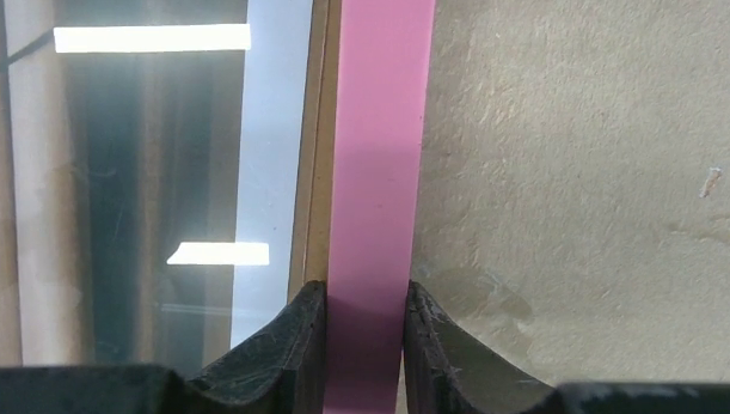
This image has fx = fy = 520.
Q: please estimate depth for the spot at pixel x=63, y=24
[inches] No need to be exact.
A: Looks like 5 inches.
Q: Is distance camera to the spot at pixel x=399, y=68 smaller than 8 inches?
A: Yep.
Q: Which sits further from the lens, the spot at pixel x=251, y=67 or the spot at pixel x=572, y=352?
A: The spot at pixel x=572, y=352 is the more distant one.
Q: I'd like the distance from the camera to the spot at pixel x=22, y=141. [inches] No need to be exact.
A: Estimated at 6 inches.
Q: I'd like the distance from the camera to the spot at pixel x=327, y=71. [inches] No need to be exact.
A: Depth: 6 inches.
